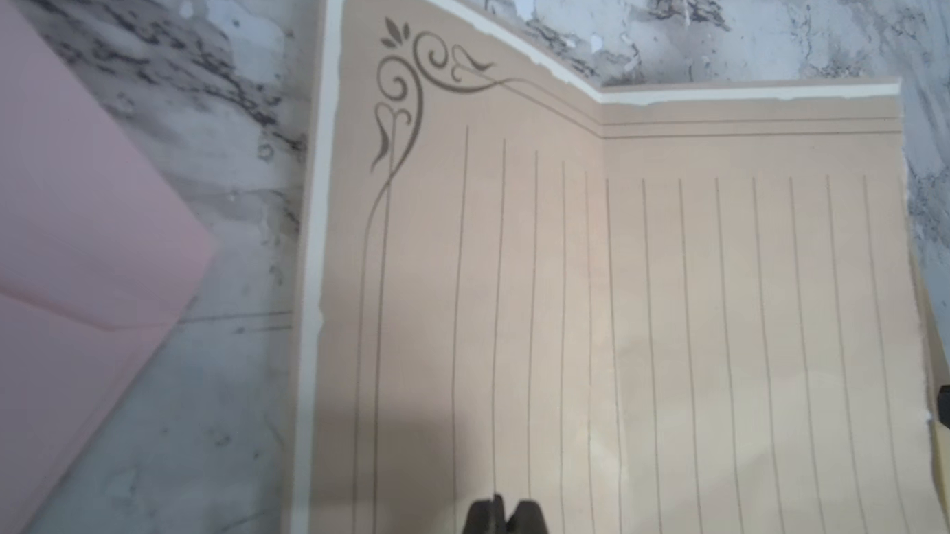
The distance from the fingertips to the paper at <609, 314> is 7 cm.
